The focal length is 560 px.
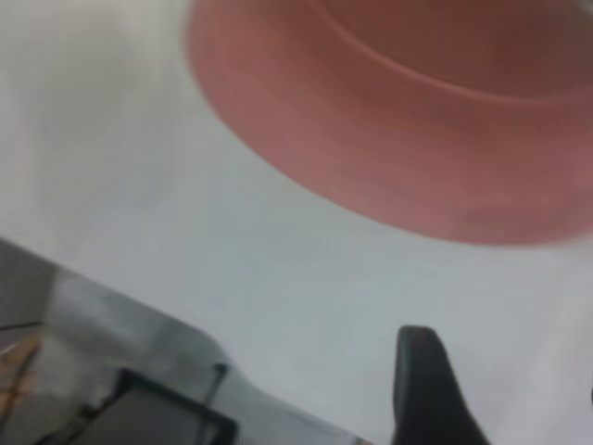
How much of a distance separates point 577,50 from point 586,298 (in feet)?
0.481

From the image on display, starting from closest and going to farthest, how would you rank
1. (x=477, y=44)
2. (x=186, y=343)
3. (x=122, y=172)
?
(x=477, y=44)
(x=122, y=172)
(x=186, y=343)

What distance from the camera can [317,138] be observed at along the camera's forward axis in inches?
14.27

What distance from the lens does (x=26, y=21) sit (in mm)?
410

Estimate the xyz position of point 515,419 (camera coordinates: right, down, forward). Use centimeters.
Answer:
(14.8, 12.7, 37.7)

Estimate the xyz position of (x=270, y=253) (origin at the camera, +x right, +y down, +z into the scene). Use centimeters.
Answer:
(-1.5, 1.9, 39.6)

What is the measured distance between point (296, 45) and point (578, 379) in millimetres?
275

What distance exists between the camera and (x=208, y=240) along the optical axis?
40.8 centimetres

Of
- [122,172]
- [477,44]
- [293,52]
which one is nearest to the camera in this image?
[477,44]

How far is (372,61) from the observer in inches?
13.52

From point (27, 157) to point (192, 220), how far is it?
0.466ft

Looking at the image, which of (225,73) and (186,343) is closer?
(225,73)

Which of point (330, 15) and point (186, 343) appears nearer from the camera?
point (330, 15)

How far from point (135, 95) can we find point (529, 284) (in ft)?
0.953

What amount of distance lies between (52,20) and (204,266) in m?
0.205

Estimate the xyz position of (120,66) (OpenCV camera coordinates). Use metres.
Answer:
(-0.119, -0.112, 0.396)

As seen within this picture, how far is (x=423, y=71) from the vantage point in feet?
1.106

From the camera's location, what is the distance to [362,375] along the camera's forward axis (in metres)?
0.399

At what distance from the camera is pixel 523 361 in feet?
1.201

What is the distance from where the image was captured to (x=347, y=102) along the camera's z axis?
1.151 feet

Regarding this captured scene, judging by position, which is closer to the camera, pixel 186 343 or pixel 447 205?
pixel 447 205

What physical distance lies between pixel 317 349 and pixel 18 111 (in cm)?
28.5

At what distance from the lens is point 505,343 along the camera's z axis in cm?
36.6
